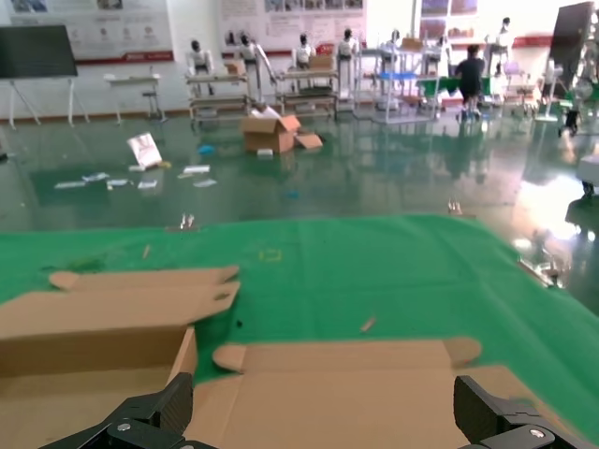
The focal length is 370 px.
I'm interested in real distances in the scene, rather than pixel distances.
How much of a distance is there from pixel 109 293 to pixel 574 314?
2.193ft

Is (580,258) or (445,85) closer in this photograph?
(580,258)

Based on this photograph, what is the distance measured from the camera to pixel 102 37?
638.3cm

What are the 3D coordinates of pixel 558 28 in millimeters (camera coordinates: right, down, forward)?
(4299, -3325, 6072)

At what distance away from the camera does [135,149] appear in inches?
148.24

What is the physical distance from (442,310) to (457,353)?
89 mm

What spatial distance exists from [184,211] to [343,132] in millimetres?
3323

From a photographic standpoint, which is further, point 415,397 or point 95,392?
point 95,392

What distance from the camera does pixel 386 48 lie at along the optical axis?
6348 mm

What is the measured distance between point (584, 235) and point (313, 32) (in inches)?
225.26

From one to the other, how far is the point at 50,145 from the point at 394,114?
5.517 metres

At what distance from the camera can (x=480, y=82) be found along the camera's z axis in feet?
19.575

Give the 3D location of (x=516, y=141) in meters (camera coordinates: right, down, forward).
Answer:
(2.894, -1.150, 4.902)

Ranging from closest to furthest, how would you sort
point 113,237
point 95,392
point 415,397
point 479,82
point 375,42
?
point 415,397 < point 95,392 < point 113,237 < point 479,82 < point 375,42

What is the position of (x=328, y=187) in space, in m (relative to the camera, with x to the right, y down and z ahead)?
(0.250, -0.372, 3.472)

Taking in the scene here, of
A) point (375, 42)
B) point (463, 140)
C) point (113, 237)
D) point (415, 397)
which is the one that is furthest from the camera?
point (375, 42)

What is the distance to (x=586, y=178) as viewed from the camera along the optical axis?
10.000ft

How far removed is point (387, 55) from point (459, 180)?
3.743 metres

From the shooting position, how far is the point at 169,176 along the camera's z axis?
3841 millimetres

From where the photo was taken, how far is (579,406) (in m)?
0.360

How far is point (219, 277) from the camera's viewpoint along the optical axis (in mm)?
601

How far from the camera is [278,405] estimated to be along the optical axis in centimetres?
34.7

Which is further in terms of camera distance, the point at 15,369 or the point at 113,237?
the point at 113,237
